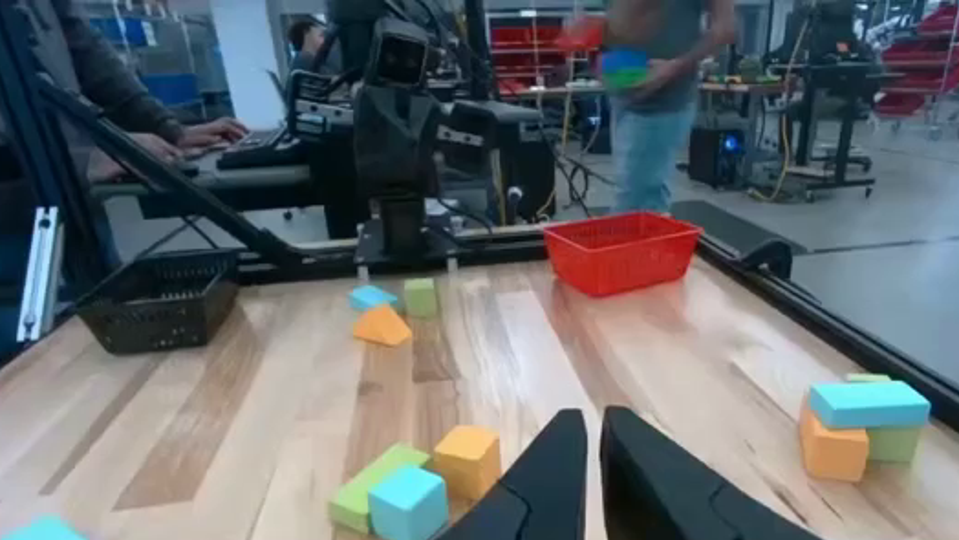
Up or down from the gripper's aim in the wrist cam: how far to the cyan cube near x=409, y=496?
0.134m down
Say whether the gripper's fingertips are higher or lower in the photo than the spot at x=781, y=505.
higher
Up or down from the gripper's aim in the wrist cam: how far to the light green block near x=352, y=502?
0.147m down
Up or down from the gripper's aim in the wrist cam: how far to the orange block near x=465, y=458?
0.130m down
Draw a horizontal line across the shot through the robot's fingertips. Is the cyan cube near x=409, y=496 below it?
yes
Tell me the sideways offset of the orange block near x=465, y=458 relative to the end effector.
0.052m to the left
